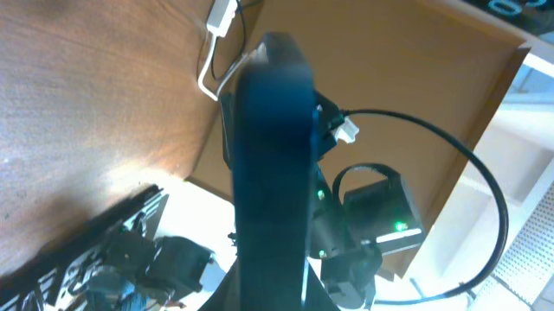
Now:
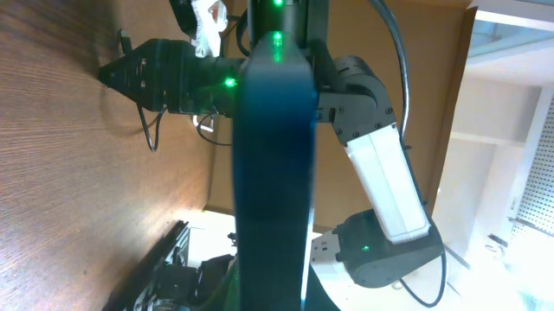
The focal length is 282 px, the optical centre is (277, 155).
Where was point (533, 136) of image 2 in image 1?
[533, 198]
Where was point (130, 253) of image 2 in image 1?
[81, 206]
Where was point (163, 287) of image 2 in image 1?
[111, 253]
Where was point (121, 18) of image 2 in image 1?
out of view
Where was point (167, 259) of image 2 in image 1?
[126, 223]
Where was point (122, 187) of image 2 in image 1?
[88, 125]
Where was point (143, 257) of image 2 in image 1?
[97, 215]
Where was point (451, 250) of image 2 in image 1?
[418, 287]
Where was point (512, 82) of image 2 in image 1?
[528, 139]
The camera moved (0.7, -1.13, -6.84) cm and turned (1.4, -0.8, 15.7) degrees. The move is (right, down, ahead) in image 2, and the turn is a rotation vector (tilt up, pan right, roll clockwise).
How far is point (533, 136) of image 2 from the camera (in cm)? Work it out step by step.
Match in image 1: (533, 198)
Lens distortion: small
Without the rotation = (533, 198) rotated by (-1.4, 0.8, -15.7) degrees = (544, 133)
Parallax in x = 544 - 533 = 11 px
Pixels from centre = 544 - 277 = 267 px
Depth = (focal length × move right - pixels from centre × move ahead) / parallax = (282 × 0.7 - 267 × (-6.84)) / 11 = (197.4 - (-1826.28)) / 11 = 2023.68 / 11 = 184.0 cm
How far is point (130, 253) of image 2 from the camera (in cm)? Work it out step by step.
Match in image 1: (81, 206)
Lens distortion: small
Without the rotation = (81, 206) rotated by (-1.4, 0.8, -15.7) degrees = (107, 263)
Parallax in x = 107 - 130 = -23 px
Pixels from centre = 107 - 277 = -170 px
Depth = (focal length × move right - pixels from centre × move ahead) / parallax = (282 × 0.7 - (-170) × (-6.84)) / (-23) = (197.4 - 1162.8) / (-23) = -965.4 / (-23) = 42.0 cm
